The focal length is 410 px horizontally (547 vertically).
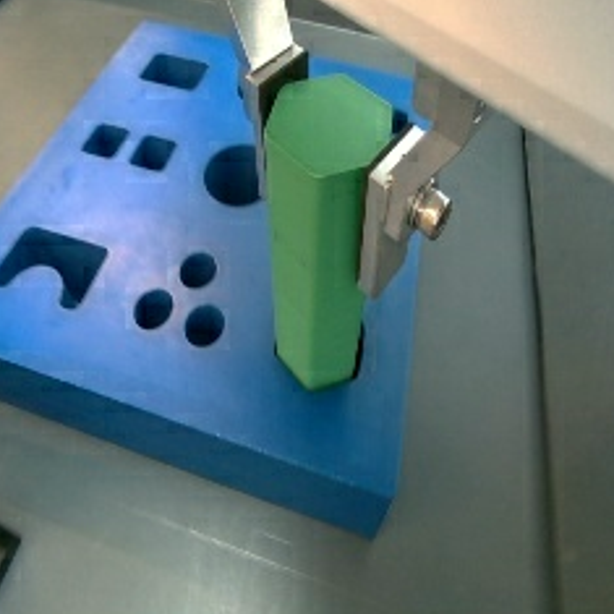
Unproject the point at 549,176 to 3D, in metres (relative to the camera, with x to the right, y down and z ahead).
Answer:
(0.181, -0.073, 0.302)

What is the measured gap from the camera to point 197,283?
220mm

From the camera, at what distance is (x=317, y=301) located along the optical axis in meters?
0.140

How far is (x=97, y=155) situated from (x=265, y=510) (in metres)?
0.198

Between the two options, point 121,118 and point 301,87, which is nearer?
point 301,87

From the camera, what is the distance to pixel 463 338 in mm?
253

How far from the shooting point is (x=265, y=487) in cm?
19.1

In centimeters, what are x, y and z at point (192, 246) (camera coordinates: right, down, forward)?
(-6.0, -2.4, 21.4)

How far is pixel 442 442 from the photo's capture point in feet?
0.727

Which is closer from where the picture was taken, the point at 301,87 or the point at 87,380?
the point at 301,87

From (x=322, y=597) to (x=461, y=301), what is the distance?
0.526 feet

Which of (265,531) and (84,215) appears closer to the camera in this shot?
(265,531)

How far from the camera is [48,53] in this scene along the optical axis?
390mm

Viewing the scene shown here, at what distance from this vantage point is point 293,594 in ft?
0.609

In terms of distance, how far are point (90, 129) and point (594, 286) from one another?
315 millimetres

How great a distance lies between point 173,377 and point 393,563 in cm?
12.2

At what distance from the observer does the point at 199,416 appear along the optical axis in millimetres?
171

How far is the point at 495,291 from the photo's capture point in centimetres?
27.2

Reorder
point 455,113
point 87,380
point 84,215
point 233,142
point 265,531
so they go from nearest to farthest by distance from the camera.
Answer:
point 455,113 → point 87,380 → point 265,531 → point 84,215 → point 233,142

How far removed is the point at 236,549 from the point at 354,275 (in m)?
0.121

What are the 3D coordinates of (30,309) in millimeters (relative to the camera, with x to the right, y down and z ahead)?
(-132, 1, 193)

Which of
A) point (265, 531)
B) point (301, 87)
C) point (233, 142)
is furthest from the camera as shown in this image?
point (233, 142)

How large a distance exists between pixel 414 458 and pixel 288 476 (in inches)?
3.06
